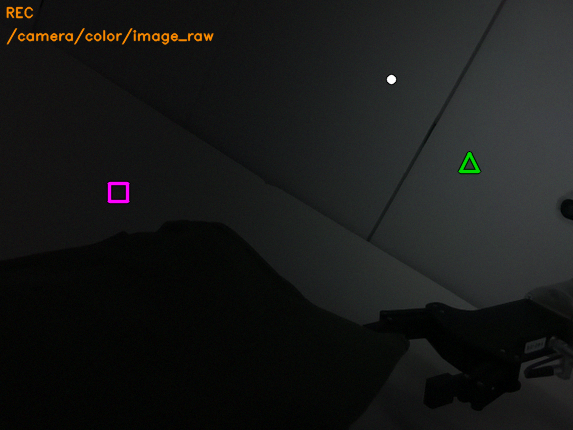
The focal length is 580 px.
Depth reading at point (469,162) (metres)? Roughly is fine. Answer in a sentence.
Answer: The depth at point (469,162) is 0.79 meters.
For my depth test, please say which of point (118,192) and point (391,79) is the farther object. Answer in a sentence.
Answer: Checking point (118,192) against point (391,79), the farther from the camera turns out to be point (391,79).
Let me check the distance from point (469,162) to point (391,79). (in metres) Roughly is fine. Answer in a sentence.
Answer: A string stretched from point (469,162) to point (391,79) would measure 0.16 meters.
